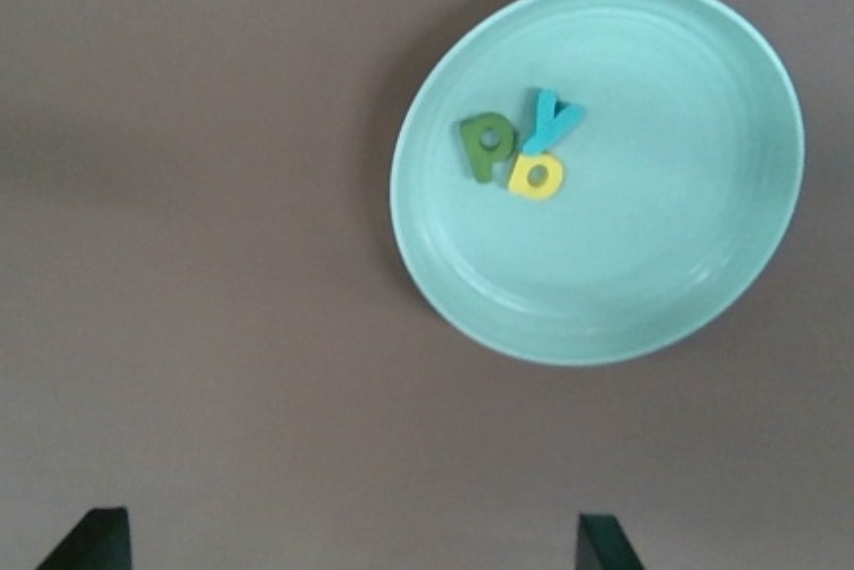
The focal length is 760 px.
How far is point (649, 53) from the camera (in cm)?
35.4
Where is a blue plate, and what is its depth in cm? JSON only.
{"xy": [676, 171], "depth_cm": 38.2}
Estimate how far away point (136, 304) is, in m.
0.415
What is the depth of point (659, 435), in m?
0.463
